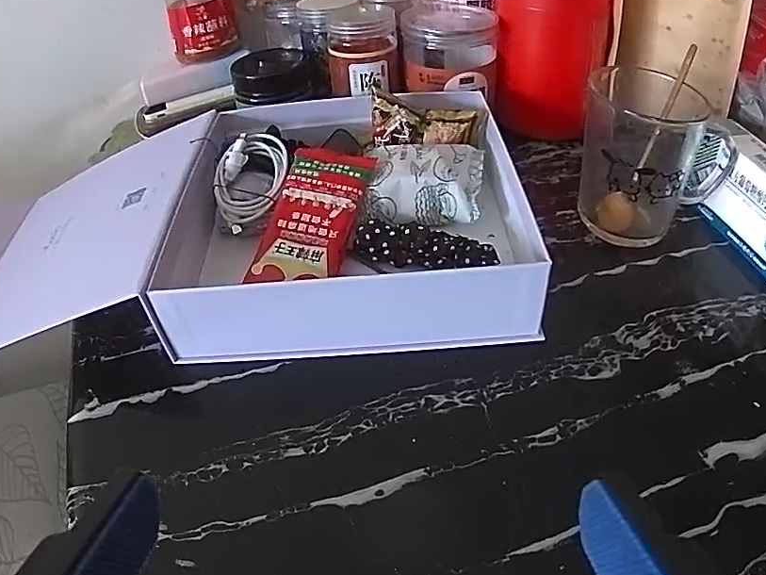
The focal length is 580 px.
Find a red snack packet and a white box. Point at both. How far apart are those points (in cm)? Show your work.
Red snack packet: at (314, 220), depth ≈ 38.1 cm
White box: at (125, 228), depth ≈ 36.2 cm
Gap across the image ≈ 12.7 cm
Depth gap = 38.1 - 36.2 = 1.9 cm
Distance = √(gap across the image² + depth gap²) = √(12.7² + 1.9²) = 12.8 cm
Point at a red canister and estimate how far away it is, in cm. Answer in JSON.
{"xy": [555, 8], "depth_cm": 41.2}
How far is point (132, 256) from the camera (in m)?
0.333
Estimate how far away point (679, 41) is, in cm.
41.2
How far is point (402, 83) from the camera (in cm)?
49.0
